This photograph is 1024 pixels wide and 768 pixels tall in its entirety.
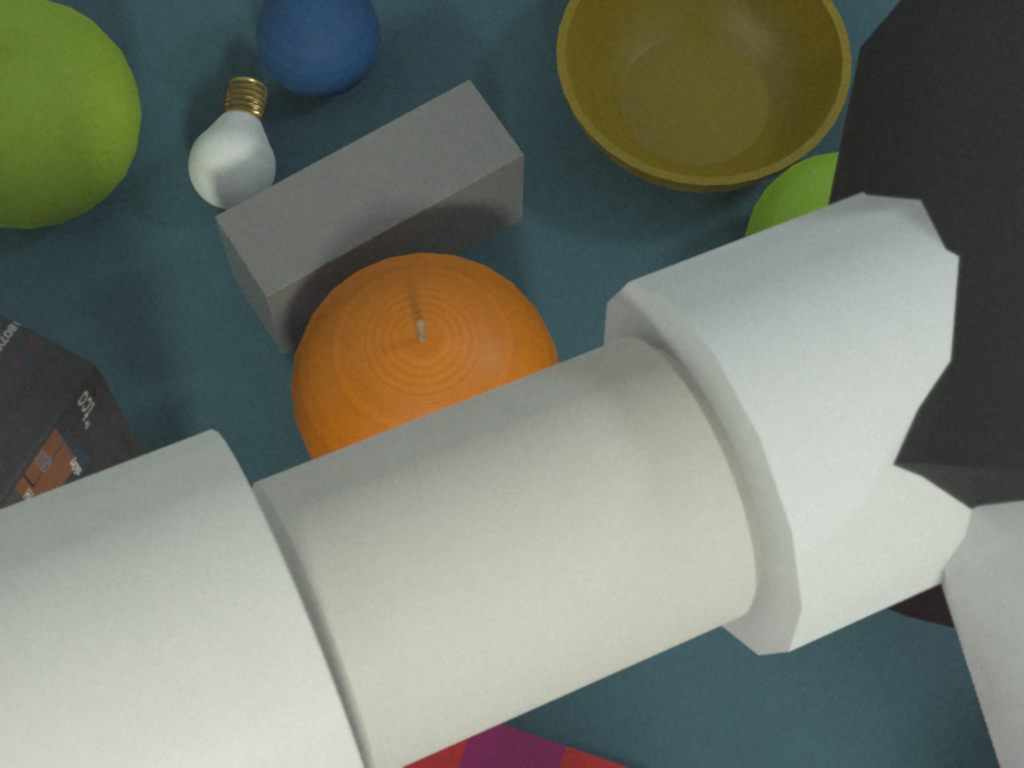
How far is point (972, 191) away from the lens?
0.869ft

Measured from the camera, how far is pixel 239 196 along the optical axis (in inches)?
22.74

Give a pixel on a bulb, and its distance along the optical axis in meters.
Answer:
(234,149), 0.573 meters

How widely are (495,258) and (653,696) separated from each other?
15.7 centimetres

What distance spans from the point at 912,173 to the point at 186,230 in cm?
36.3

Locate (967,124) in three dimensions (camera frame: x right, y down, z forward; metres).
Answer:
(0.071, -0.040, 0.270)

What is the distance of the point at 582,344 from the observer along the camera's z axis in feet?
1.899

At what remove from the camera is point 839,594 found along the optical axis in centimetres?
25.7

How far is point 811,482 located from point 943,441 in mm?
20

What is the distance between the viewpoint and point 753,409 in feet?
0.813

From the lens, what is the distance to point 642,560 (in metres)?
0.250

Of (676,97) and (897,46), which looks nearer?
(897,46)

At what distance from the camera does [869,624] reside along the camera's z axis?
1.785 feet

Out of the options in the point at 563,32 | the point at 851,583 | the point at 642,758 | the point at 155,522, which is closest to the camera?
the point at 155,522

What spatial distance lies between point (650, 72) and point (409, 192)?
116 millimetres

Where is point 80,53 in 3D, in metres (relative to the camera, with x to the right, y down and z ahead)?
(-0.136, -0.104, 0.547)

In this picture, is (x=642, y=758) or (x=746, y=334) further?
(x=642, y=758)

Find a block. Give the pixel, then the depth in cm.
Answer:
(375, 207), 54.6 cm

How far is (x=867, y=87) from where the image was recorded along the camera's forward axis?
11.84 inches
